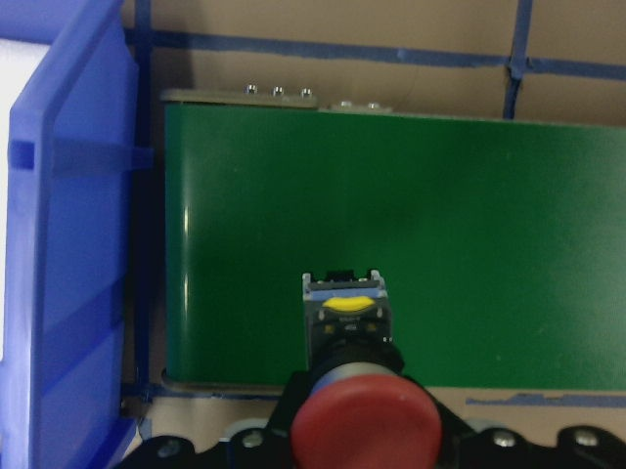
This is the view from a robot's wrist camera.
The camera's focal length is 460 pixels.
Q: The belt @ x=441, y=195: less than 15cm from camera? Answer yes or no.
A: No.
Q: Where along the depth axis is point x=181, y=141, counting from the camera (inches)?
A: Roughly 9.5in from the viewpoint.
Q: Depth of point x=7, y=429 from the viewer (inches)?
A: I'd say 7.4in.
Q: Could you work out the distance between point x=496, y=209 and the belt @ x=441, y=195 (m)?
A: About 0.032m.
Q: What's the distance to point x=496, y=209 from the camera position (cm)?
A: 25.2cm, roughly.
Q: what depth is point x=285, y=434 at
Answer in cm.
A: Roughly 11.8cm.
